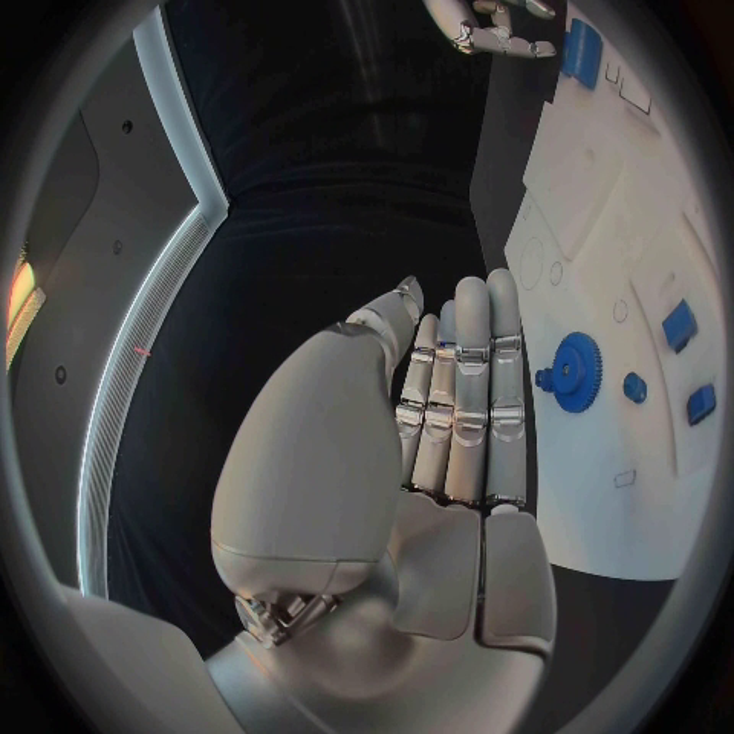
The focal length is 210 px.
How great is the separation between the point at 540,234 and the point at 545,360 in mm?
134

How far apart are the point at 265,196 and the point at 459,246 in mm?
1175

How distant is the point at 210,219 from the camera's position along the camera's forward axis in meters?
1.118

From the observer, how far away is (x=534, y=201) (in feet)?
0.639

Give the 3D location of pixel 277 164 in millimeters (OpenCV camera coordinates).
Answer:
(-573, -1013, 974)

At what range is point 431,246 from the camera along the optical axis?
28.49 inches

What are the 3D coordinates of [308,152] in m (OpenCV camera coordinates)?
(-0.347, -0.974, 0.896)

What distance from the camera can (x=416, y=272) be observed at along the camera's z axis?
70.1 centimetres

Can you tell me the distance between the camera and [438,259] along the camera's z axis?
2.310 ft

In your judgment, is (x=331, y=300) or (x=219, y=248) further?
(x=219, y=248)

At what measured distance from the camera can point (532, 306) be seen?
0.725ft

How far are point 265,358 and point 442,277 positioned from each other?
26.52 inches

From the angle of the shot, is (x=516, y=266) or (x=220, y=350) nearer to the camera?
(x=516, y=266)

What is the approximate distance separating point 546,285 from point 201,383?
108.2 centimetres

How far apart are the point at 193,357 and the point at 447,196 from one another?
1.315m

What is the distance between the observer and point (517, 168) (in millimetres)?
231

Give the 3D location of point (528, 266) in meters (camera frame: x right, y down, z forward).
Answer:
(0.228, -0.116, 0.232)

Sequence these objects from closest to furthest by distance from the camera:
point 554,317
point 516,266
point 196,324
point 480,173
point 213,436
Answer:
point 554,317, point 516,266, point 480,173, point 213,436, point 196,324

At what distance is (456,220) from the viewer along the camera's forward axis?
754 millimetres

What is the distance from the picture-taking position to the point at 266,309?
0.756 meters

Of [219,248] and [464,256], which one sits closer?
[464,256]

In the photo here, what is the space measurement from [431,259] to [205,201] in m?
1.667

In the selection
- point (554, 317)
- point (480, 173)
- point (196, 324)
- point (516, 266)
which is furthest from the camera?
point (196, 324)
